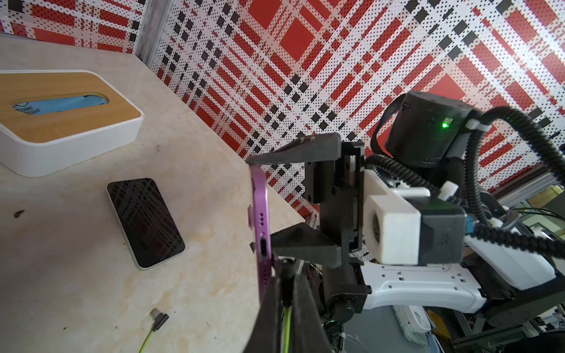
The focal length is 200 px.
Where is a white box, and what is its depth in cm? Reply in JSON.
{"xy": [61, 146], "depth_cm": 26.9}
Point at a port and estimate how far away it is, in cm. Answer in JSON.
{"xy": [264, 244], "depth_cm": 10.1}
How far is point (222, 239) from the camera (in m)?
0.400
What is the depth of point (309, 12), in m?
0.496
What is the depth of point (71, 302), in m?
0.225
